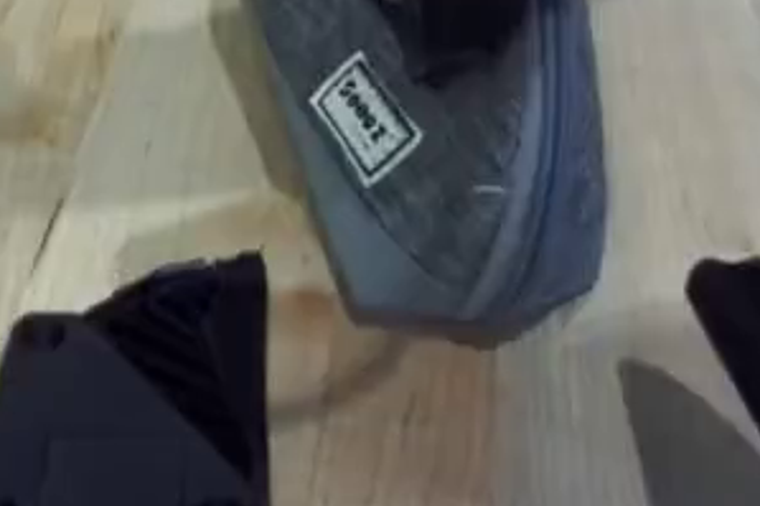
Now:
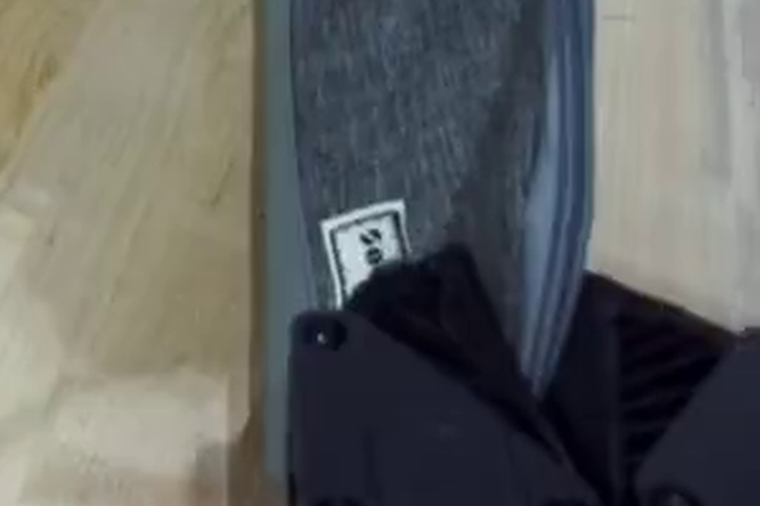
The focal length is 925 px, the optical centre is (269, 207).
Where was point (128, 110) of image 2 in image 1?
[187, 40]
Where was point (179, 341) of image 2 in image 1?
[270, 197]
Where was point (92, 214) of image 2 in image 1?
[176, 121]
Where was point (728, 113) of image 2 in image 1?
out of view
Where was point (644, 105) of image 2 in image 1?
out of view
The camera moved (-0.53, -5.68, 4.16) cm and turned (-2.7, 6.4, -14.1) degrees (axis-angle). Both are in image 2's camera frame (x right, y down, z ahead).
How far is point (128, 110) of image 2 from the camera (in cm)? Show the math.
In image 1: (187, 40)
Lens distortion: small
With the camera's turn undone = (187, 40) rotated by (2.7, -6.4, 14.1) degrees = (131, -36)
Disparity in y = -36 - 110 = -146 px
Pixels from centre = -36 - 207 = -243 px
Depth = (focal length × move down - pixels from centre × move ahead) / disparity = (925 × (-5.68) - (-243) × 4.16) / (-146) = (-5254 - (-1010.88)) / (-146) = -4243.12 / (-146) = 29.1 cm
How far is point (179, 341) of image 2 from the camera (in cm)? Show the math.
In image 1: (270, 197)
Lens distortion: small
With the camera's turn undone = (270, 197) rotated by (2.7, -6.4, 14.1) degrees = (175, 141)
Disparity in y = 141 - 341 = -200 px
Pixels from centre = 141 - 207 = -66 px
Depth = (focal length × move down - pixels from centre × move ahead) / disparity = (925 × (-5.68) - (-66) × 4.16) / (-200) = (-5254 - (-274.56)) / (-200) = -4979.44 / (-200) = 24.9 cm
